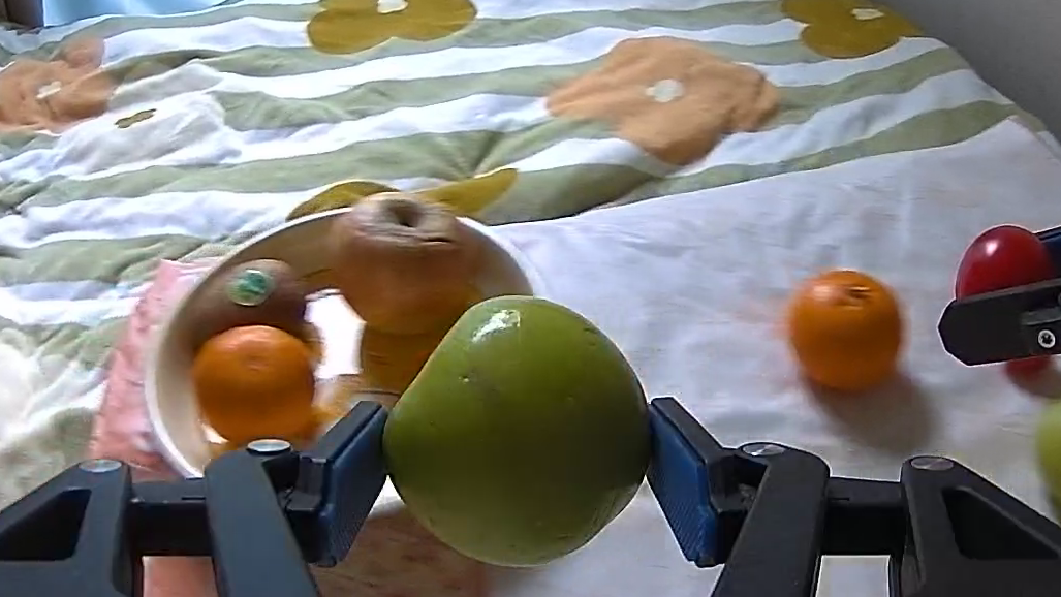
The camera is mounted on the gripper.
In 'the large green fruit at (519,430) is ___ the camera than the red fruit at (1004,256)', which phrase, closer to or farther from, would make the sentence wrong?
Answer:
farther from
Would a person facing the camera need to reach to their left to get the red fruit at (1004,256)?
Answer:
yes
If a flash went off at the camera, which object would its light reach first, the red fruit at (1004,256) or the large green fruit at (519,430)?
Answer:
the large green fruit
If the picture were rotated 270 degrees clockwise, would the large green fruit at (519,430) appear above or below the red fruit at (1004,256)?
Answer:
below
